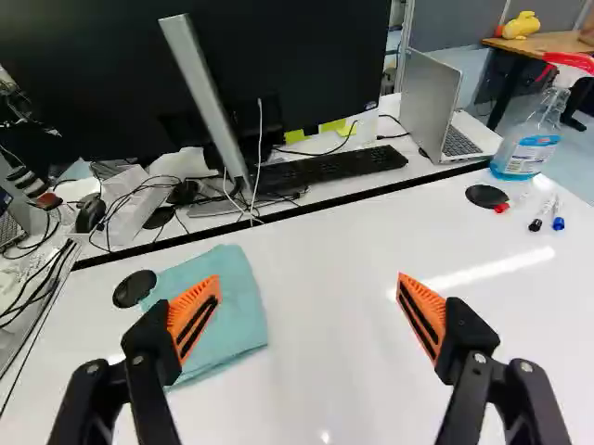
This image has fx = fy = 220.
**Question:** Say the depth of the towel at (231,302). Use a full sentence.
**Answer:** The towel at (231,302) is at a depth of 39.7 centimeters.

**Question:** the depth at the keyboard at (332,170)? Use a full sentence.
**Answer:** The depth of the keyboard at (332,170) is 61.5 centimeters.

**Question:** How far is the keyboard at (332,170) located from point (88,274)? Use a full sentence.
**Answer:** distance from the keyboard at (332,170) to point (88,274) is roughly 63.9 centimeters

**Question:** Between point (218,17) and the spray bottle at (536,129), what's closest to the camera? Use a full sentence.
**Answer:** Of point (218,17) and the spray bottle at (536,129), the one in front from the camera's view is point (218,17).

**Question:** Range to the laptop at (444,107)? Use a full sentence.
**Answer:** The depth of the laptop at (444,107) is 52.9 centimeters.

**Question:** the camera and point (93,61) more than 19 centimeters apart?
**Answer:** Yep.

